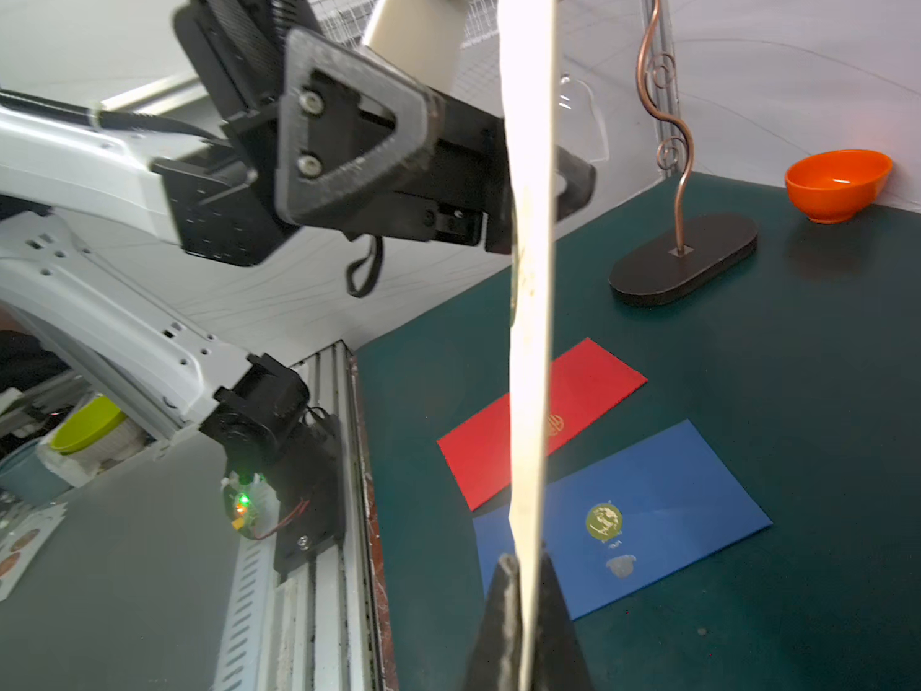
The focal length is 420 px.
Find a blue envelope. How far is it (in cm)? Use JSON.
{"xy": [659, 505], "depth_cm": 34.2}
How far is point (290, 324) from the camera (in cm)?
70.1
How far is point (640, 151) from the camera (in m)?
0.800
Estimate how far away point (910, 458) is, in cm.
31.1
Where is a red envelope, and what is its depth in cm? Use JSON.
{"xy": [593, 381], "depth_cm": 47.3}
